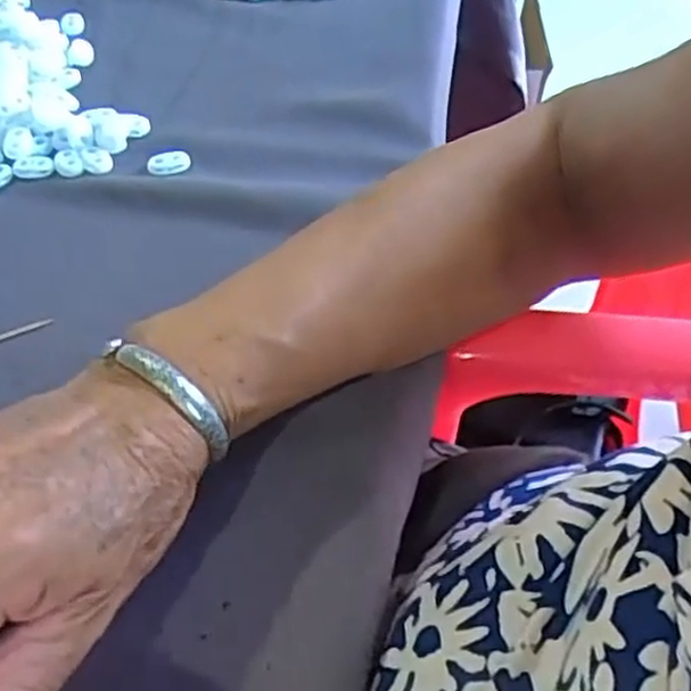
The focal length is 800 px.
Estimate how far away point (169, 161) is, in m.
0.426
